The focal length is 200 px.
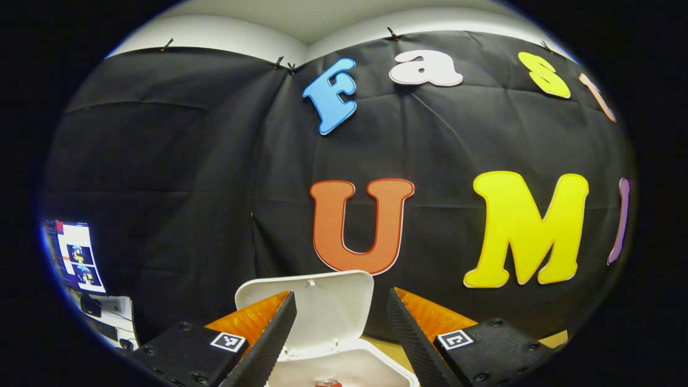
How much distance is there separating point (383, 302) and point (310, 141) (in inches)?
25.65

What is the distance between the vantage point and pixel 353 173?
23.09 inches

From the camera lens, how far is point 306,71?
779 mm

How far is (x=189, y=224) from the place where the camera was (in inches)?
21.97

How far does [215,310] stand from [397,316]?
2.798ft

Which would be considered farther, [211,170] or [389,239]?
[211,170]

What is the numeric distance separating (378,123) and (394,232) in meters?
0.366

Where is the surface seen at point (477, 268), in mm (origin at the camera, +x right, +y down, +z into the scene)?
(321, 197, 366)

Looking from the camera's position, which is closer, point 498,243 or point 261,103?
point 498,243

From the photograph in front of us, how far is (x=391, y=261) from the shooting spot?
0.488m

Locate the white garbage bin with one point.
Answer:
(347, 361)

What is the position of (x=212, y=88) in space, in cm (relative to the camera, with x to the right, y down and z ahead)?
(-55.2, -52.4, 59.3)

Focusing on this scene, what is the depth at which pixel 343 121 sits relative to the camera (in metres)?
0.632

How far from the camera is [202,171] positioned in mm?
602

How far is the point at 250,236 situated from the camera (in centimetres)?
71.3

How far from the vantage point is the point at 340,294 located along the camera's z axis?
242mm

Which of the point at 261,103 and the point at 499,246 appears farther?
the point at 261,103

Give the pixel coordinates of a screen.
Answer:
(76, 256)

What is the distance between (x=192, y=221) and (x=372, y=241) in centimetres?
63.8
